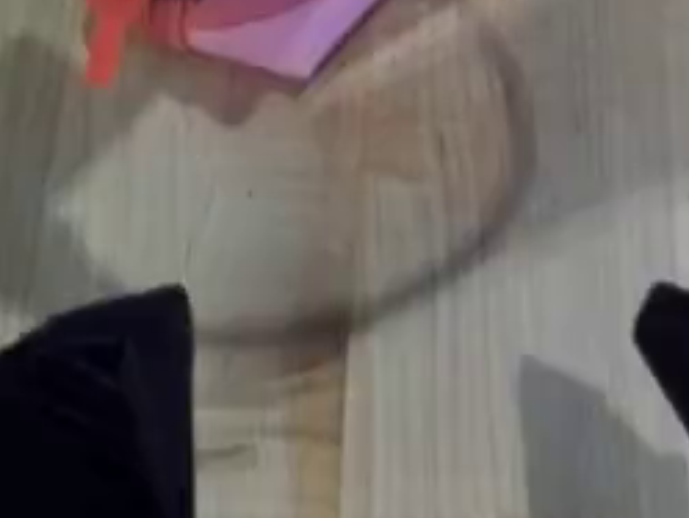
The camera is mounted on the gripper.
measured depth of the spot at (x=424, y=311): 29 cm
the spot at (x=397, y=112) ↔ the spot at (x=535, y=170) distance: 4 cm
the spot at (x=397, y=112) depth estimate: 31 cm
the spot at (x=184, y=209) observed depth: 29 cm
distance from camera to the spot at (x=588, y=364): 29 cm
